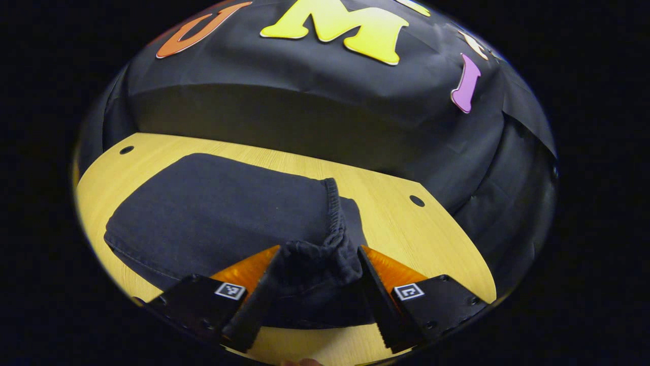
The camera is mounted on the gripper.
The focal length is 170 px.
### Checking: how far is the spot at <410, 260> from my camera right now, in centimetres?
Its depth is about 22.0 cm.

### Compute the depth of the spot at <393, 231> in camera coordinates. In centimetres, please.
Its depth is about 27.2 cm.

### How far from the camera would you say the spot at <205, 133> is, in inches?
Close to 12.9 in.

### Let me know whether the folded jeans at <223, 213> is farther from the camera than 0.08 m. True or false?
true

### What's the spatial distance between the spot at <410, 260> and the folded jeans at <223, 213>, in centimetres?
Around 29.6 cm.

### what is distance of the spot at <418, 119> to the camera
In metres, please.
The spot at <418, 119> sits about 0.356 m away.

